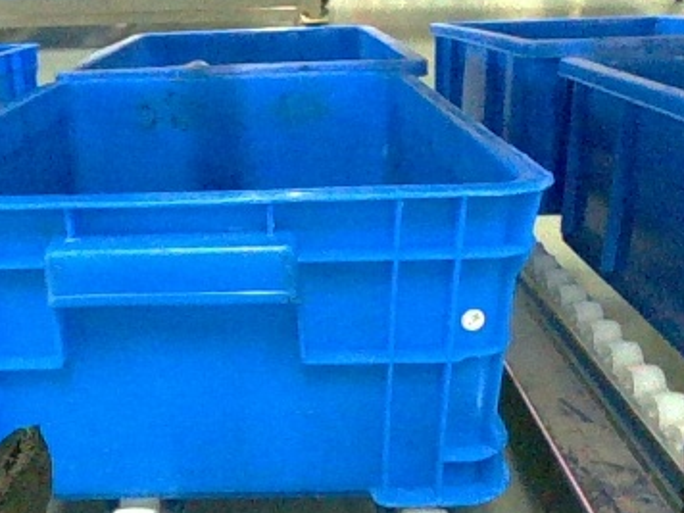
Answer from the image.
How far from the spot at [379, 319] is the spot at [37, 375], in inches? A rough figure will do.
They're about 6 in apart.
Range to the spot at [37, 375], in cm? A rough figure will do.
33 cm.
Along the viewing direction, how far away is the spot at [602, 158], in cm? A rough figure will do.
I'd estimate 69 cm.
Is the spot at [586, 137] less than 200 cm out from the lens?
yes
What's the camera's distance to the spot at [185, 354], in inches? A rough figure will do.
Somewhere near 13 in.
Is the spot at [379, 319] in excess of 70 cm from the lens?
no
